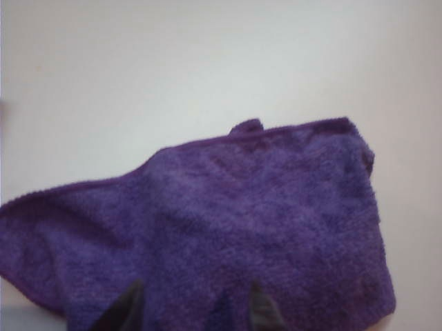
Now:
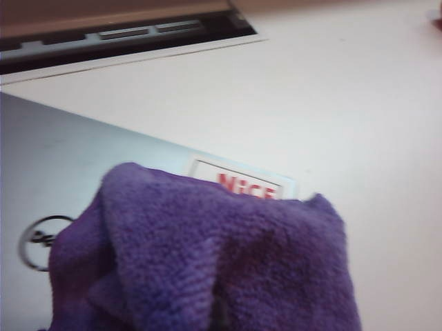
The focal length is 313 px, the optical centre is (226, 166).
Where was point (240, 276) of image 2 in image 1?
moved
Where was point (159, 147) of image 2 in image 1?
out of view
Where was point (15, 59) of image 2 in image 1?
out of view
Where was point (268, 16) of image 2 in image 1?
out of view
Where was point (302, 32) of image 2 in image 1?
out of view
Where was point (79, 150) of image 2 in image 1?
out of view
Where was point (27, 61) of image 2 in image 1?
out of view
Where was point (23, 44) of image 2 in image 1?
out of view
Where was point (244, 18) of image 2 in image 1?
out of view
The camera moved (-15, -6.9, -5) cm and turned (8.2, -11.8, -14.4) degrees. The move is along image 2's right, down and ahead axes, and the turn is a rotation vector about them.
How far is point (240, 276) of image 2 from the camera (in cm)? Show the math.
Match in image 1: it moved, so can't triangulate
Depth by eye: about 10.2 cm
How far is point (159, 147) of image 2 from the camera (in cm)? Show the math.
Match in image 1: out of view, so can't triangulate
Depth by eye: about 27.6 cm
